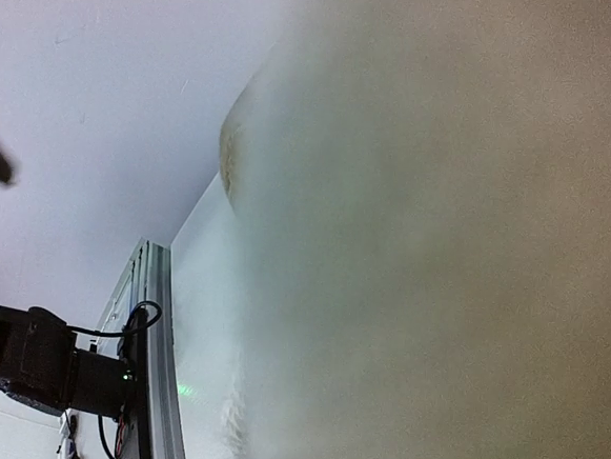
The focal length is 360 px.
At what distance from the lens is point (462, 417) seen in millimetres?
112

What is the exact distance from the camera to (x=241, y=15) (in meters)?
0.318

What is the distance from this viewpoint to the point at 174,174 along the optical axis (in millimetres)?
399

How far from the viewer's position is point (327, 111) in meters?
0.254

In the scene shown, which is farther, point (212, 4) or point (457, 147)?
point (212, 4)

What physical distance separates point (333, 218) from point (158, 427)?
0.756 ft

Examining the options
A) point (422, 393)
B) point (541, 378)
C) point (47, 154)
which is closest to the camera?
point (541, 378)

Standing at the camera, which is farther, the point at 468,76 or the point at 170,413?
the point at 170,413

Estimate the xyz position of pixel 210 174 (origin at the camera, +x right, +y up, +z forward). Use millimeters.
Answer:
(-112, 65, 414)

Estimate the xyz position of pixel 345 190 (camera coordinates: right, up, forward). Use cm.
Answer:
(2.4, 2.3, 21.3)

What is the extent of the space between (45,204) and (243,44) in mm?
305

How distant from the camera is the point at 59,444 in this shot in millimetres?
538

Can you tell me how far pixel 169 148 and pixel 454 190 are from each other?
12.71 inches

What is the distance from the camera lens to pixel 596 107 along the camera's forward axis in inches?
4.28

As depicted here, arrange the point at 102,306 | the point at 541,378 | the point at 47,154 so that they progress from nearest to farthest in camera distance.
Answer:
the point at 541,378 → the point at 47,154 → the point at 102,306

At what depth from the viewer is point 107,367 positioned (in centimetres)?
29.2

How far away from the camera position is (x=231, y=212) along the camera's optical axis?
323 mm

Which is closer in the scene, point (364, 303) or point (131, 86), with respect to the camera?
point (364, 303)

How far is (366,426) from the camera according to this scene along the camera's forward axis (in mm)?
141

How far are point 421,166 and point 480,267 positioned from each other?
63 millimetres

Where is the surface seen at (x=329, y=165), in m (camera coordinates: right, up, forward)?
(0.016, 0.041, 0.232)

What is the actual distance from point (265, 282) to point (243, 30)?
0.258 metres

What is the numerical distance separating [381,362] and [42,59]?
1.321 feet
